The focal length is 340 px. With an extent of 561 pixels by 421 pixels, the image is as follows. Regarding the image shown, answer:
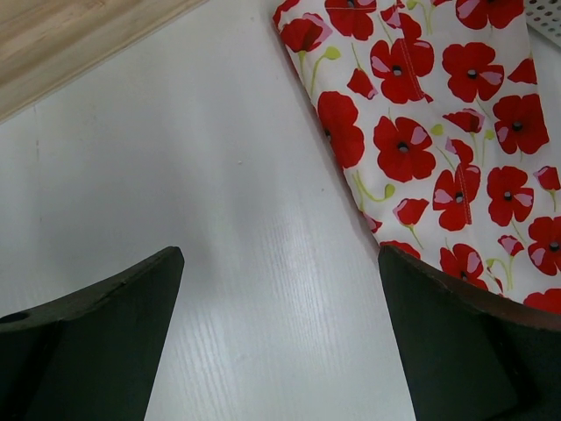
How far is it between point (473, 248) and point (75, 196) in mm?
306

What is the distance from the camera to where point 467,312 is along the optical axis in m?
0.08

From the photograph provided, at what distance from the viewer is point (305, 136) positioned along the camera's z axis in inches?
10.55

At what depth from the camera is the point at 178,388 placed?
22.7cm

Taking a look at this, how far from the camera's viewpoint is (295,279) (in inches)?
10.12

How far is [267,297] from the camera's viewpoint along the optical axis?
25.0 centimetres

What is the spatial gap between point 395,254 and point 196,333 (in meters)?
0.16

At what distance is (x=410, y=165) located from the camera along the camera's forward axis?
0.27 m

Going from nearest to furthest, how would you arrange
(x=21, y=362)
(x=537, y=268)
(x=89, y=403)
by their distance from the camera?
(x=21, y=362) → (x=89, y=403) → (x=537, y=268)

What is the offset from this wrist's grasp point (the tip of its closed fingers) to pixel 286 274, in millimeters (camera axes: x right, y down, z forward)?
(5, 28, 106)

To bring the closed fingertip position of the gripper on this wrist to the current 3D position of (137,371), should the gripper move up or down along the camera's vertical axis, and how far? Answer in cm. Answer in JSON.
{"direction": "down", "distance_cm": 3.2}

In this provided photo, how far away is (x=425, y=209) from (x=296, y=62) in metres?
0.15

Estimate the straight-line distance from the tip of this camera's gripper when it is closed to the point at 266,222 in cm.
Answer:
10.5

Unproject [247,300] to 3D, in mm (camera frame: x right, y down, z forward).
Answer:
(-25, 63, 245)

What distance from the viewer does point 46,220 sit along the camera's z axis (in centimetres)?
20.9

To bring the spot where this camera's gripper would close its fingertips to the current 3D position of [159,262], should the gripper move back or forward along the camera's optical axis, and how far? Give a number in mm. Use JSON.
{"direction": "back", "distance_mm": 25}

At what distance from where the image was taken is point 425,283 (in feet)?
0.34

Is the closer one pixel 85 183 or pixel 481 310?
pixel 481 310

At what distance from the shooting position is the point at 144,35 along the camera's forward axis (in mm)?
232

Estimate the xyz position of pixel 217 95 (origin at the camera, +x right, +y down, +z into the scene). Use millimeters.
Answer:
(-47, -86, 249)

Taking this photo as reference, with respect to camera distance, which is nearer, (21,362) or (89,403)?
(21,362)

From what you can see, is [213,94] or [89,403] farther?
[213,94]

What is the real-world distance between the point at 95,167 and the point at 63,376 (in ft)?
0.59

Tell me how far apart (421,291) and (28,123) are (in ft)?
0.78

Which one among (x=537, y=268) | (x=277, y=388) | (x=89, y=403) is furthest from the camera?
(x=537, y=268)

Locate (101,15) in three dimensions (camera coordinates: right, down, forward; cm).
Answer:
(-9.7, -10.6, 18.3)

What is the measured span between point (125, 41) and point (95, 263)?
146 mm
